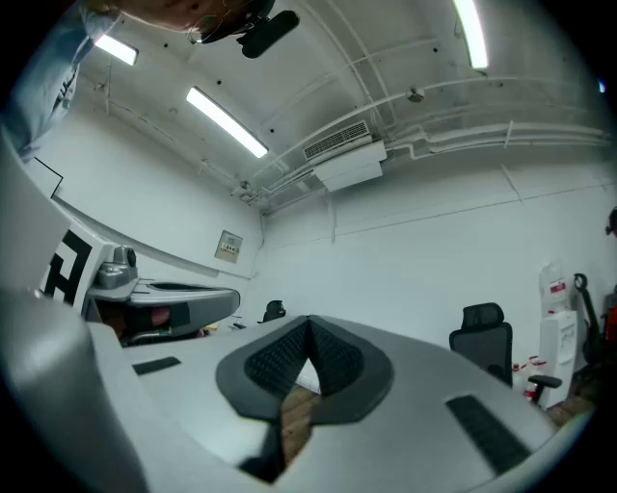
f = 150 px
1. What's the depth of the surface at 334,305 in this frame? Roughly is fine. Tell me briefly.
4 feet from the camera.
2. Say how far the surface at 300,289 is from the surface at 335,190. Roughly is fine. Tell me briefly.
The distance is about 4 feet.
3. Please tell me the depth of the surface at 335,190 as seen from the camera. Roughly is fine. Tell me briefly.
The surface at 335,190 sits about 6 feet away.
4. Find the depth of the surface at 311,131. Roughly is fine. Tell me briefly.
5 feet.
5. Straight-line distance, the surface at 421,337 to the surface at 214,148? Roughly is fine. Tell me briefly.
~10 feet
